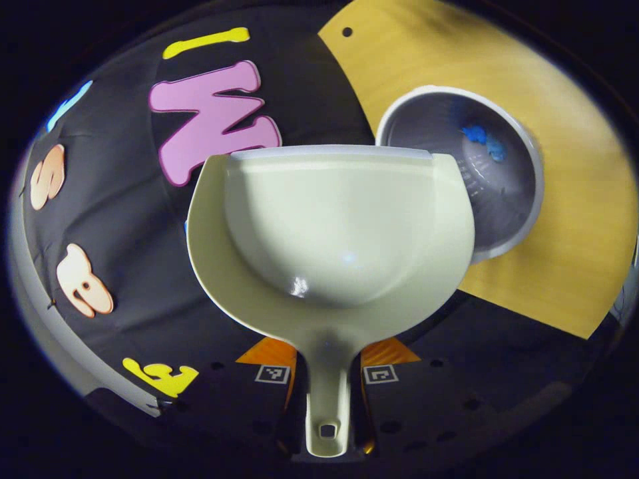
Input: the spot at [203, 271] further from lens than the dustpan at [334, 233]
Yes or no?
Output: No.
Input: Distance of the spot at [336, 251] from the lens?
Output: Depth: 15.5 cm.
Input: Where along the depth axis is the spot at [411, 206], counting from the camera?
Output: Roughly 14.9 cm from the viewpoint.
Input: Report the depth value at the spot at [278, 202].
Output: Its depth is about 15.6 cm.
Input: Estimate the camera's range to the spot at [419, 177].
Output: 14.6 cm or so.
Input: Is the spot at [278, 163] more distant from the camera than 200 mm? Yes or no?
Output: No.
